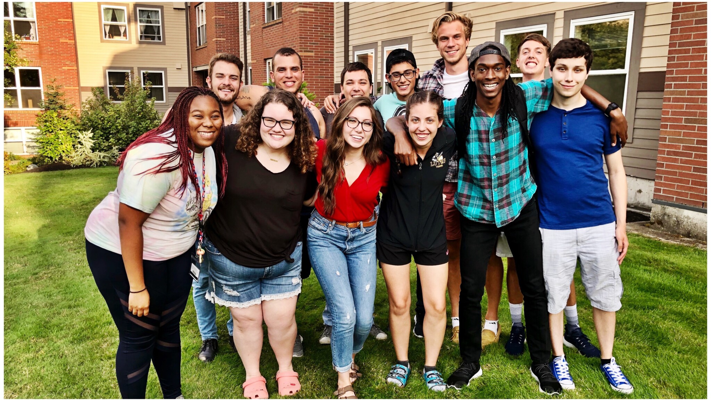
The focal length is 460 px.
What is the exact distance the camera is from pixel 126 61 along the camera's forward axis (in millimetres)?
23672

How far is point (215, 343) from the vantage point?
3.80m

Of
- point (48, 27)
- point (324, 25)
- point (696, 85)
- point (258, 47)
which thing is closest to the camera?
point (696, 85)

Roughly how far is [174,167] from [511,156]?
203cm

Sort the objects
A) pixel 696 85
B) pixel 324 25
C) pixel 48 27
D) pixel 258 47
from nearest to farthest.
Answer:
pixel 696 85
pixel 324 25
pixel 258 47
pixel 48 27

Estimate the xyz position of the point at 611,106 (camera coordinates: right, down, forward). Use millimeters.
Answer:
(1607, -591, 2914)

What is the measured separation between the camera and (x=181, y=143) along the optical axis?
2414 mm

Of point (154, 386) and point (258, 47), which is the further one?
point (258, 47)

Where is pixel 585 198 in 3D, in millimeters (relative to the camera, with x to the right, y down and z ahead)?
(1484, -11, 2996)

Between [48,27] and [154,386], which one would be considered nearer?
[154,386]

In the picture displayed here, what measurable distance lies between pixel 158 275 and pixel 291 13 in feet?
45.3

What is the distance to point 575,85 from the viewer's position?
2.87m

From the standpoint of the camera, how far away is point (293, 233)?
9.75 feet

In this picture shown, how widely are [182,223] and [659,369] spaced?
3418 millimetres

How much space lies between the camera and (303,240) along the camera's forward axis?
3781 mm

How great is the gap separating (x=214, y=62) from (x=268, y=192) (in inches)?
61.8

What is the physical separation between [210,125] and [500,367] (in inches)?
106

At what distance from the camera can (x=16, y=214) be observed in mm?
8711

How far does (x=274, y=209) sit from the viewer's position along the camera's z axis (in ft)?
9.34

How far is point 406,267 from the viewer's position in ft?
10.4

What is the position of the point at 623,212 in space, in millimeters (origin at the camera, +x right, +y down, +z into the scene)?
(1796, 81, 3109)

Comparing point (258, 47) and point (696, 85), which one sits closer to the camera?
point (696, 85)

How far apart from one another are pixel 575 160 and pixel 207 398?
292 centimetres
